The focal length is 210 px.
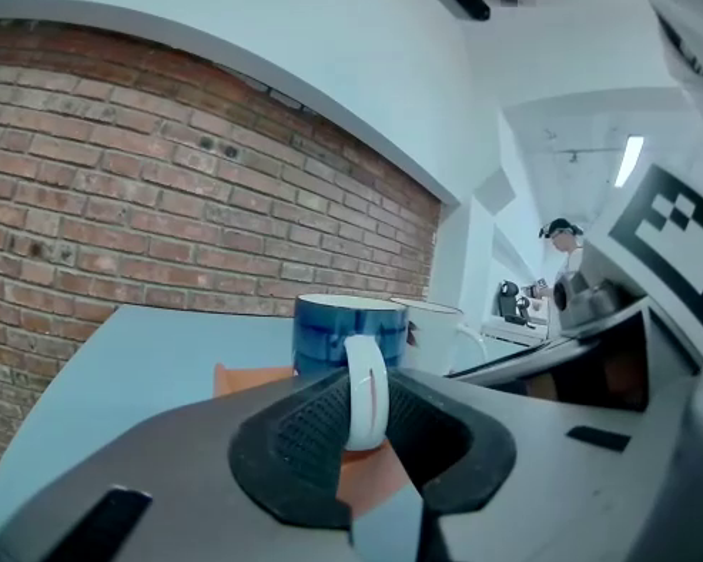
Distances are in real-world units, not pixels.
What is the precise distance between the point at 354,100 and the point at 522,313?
2.938 metres

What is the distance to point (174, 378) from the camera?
0.234 metres

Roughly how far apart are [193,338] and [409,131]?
3.076 feet

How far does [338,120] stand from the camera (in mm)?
588

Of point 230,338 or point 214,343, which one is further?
point 230,338

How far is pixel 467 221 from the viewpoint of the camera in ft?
3.324

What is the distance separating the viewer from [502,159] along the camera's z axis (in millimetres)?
883

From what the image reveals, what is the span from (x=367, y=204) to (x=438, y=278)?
0.583 metres

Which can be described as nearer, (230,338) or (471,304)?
(230,338)

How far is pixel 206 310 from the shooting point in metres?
0.511

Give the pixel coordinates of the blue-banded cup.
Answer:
[351,327]

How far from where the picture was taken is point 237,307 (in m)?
0.562

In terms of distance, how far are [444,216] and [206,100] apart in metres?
1.162

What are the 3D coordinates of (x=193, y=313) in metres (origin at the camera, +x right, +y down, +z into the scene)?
(-0.404, 0.086, 0.486)

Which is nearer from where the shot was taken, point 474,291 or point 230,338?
point 230,338

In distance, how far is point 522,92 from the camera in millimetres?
809

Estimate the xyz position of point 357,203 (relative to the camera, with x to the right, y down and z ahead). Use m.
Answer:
(0.020, -0.289, 0.769)

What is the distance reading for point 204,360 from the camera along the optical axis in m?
0.308
